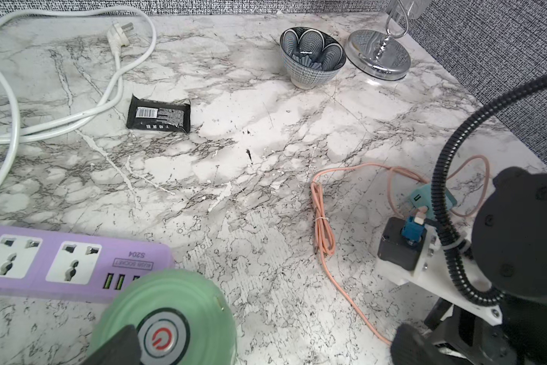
In a depth image where larger numbers mean farther from the camera, which would have the smaller value, the purple power strip or the mint-green cordless meat grinder? the mint-green cordless meat grinder
Which direction word would mislead someone about where the purple power strip is relative to the mint-green cordless meat grinder, left or right? right
If you trim the photo inward from its right edge, which gets cut off first, the mint-green cordless meat grinder or the purple power strip? the mint-green cordless meat grinder
If the robot collected items in top-down order as shown in the photo, which of the teal plug adapter or the purple power strip would be collected earlier? the teal plug adapter
If the gripper visits the teal plug adapter and then comes home, is the outward part of the trip rightward as seen from the wrist camera? yes
Suppose a leash fixed at the camera lets a toy go as far as the mint-green cordless meat grinder at most. Could the toy get to the purple power strip? no
